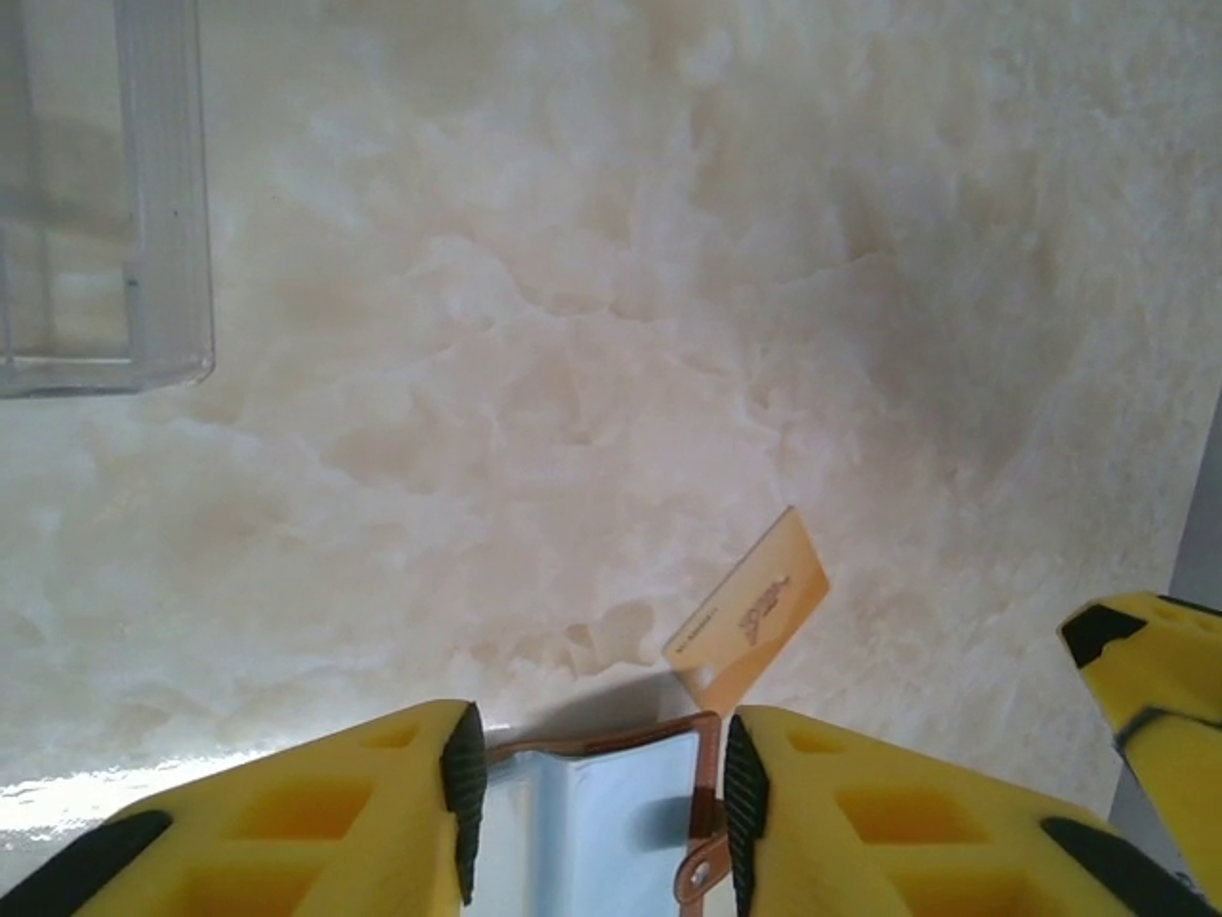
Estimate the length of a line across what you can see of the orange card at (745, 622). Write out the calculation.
True span: about 8.4 cm
Endpoints: (688, 689), (812, 546)
Span in pixels = sqrt((812 - 688)^2 + (689 - 546)^2) = 189 px
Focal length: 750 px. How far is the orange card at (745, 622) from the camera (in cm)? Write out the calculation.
Depth = focal length * true span / span in pixels = 750 * 8.4 / 189 = 33.3 cm
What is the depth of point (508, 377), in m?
0.232
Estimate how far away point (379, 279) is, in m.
0.204
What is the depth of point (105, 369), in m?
0.172
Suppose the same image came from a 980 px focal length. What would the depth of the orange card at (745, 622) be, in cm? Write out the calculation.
Depth = focal length * true span / span in pixels = 980 * 8.4 / 189 = 43.6 cm
